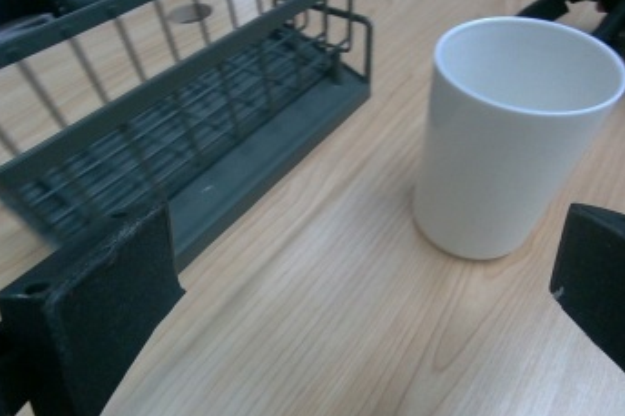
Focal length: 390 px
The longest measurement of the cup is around 4.6 inches.
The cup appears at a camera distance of 5.7 inches.
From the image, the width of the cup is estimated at 2.7 inches.
